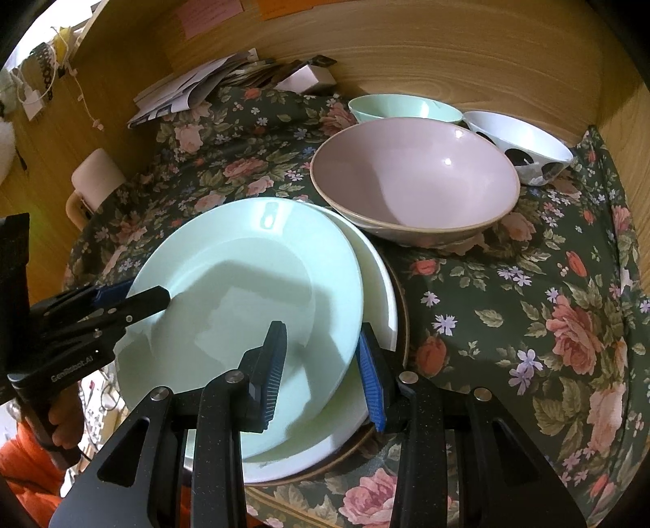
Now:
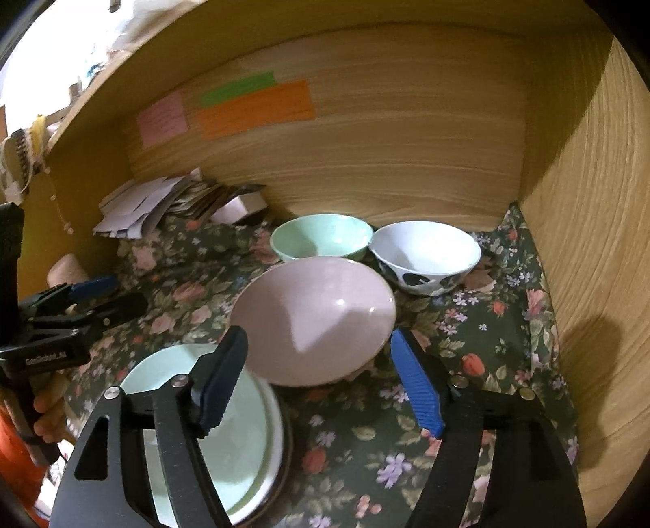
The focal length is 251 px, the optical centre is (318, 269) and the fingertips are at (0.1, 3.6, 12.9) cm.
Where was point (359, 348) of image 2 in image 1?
[476, 211]
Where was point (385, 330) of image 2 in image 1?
[507, 198]
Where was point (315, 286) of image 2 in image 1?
[412, 148]
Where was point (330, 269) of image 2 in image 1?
[431, 131]
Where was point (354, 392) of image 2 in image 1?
[470, 267]
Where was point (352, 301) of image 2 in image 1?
[461, 166]
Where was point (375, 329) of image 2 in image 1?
[493, 196]
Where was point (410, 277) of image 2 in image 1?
[514, 154]
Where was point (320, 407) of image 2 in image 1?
[433, 282]
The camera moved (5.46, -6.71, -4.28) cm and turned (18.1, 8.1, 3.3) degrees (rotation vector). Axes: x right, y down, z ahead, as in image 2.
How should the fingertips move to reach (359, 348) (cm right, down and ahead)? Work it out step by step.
Match in image 1: (476, 211)
Lens distortion: too large to triangulate
Depth by eye ~ 23.1 cm
Right of the camera ~ 4.0 cm
Down from the camera ~ 7.6 cm
Offset = (right, down, depth) - fingertips = (4.0, 7.6, 23.1) - (0.1, 3.6, 12.9) = (3.9, 4.0, 10.2) cm
Would closing now pinch that exact spot? no
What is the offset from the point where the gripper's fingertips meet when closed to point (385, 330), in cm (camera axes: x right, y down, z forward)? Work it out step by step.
Match in image 1: (507, 198)
Lens distortion: too large to triangulate
Depth by eye ~ 19.5 cm
Right of the camera ~ 5.5 cm
Down from the camera ~ 5.0 cm
Offset = (right, down, depth) - fingertips = (5.5, 5.0, 19.5) - (0.1, 3.6, 12.9) = (5.4, 1.4, 6.6) cm
Would closing now pinch that exact spot? no
